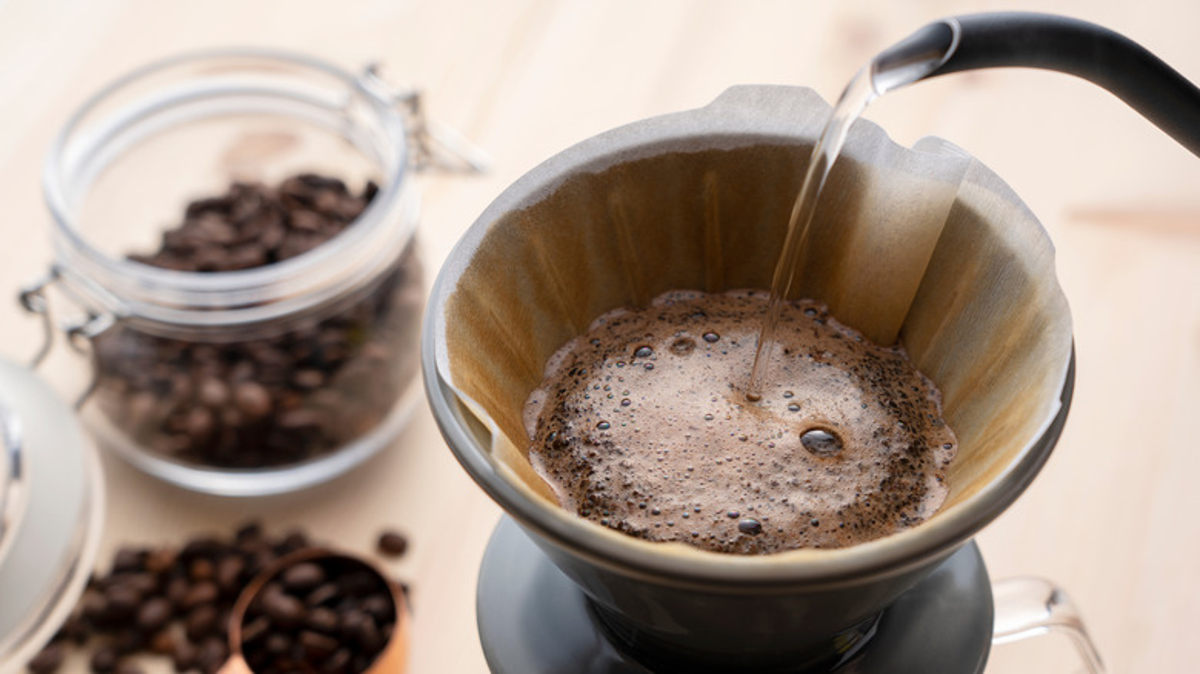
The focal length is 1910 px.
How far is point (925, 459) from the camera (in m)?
0.326
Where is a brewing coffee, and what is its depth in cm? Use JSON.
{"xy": [728, 448], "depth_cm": 32.8}
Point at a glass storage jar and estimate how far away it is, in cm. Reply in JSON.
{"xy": [268, 316], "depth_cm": 46.4}
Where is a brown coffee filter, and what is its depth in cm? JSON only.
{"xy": [730, 234], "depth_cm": 34.6}
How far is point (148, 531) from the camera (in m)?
0.476
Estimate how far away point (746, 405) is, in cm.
33.5
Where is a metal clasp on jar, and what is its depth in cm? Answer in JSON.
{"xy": [68, 328], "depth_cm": 46.0}
